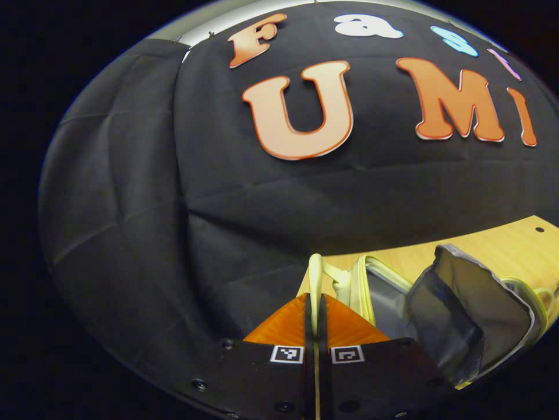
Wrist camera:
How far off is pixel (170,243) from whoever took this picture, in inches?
22.6 inches
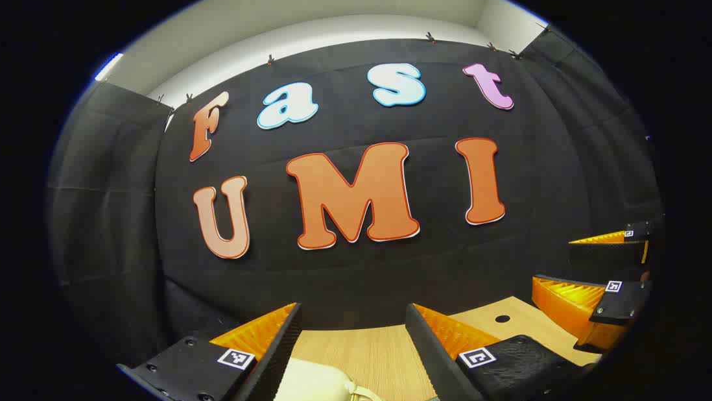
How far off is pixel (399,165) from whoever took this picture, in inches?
23.9 inches
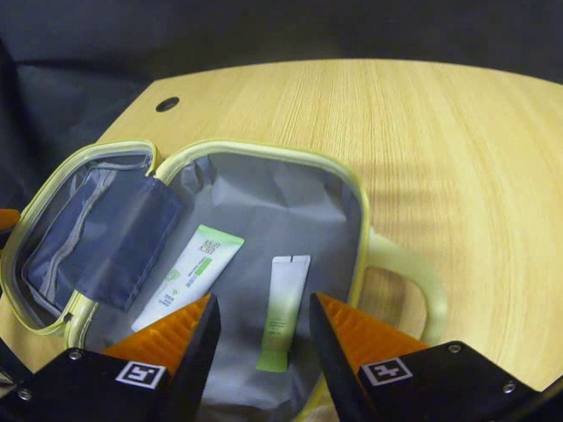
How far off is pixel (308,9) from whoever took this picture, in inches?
13.1 inches
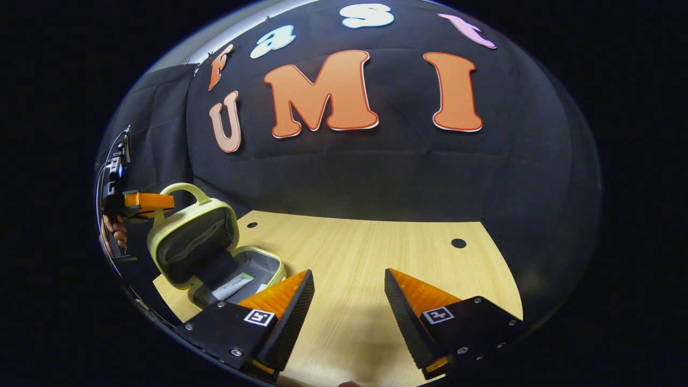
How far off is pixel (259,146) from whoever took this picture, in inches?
23.1 inches
